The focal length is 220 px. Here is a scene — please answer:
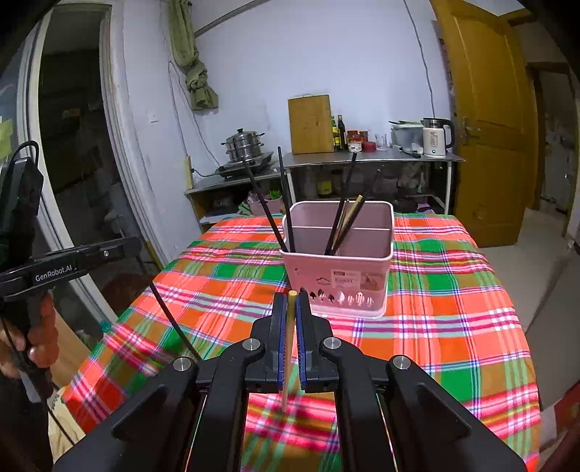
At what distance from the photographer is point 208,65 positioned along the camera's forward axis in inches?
51.49

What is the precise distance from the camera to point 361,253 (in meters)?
0.294

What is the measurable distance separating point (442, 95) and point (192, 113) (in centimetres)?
190.9

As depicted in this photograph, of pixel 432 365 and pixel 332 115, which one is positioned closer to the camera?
pixel 432 365

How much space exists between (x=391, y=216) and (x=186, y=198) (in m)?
1.470

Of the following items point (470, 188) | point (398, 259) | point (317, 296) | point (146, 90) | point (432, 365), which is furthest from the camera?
point (470, 188)

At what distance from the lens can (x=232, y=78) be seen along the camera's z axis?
136.7cm

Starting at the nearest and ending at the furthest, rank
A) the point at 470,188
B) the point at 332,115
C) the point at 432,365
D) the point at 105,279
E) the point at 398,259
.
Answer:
the point at 432,365 < the point at 398,259 < the point at 470,188 < the point at 332,115 < the point at 105,279

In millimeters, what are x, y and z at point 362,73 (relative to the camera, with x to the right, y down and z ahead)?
(526, -1212, 1181)

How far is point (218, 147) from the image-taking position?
1.674 meters

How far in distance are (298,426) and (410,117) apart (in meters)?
1.793

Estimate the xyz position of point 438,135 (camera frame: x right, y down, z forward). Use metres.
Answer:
(0.837, -0.606, 0.931)

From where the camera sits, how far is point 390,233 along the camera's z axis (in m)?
0.259

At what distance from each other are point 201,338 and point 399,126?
4.927ft

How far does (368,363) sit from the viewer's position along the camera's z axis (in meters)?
0.067

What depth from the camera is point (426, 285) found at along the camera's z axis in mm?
312

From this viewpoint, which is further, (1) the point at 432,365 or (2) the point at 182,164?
(2) the point at 182,164

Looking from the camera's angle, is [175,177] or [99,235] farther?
[99,235]

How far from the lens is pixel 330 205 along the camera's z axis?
328 millimetres

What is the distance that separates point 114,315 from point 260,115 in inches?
66.07

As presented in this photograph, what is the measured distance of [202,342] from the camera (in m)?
0.305

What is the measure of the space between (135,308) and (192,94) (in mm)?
1681

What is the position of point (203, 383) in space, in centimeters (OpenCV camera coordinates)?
(-2.9, 4.7, 6.0)
